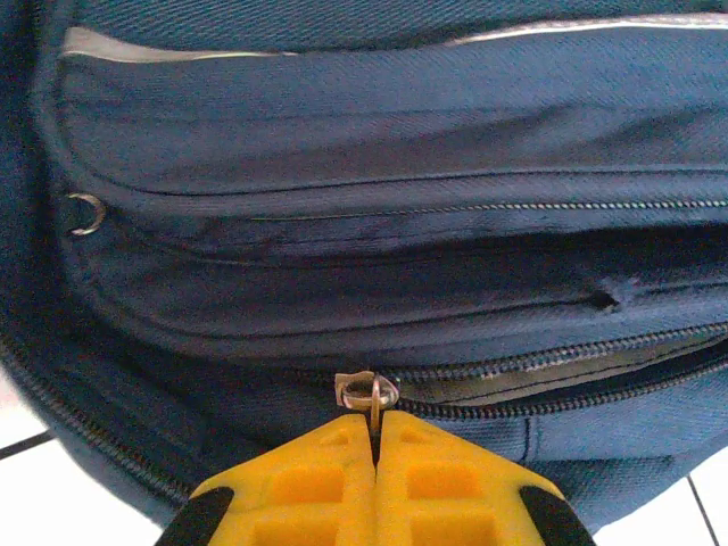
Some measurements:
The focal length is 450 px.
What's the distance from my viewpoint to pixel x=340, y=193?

about 115 mm

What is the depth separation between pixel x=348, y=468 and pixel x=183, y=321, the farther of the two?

about 56 mm

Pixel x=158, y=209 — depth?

about 118 mm

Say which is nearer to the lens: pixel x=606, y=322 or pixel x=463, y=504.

pixel x=463, y=504

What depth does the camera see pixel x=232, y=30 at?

about 120 mm

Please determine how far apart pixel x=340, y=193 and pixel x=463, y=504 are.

about 77 mm

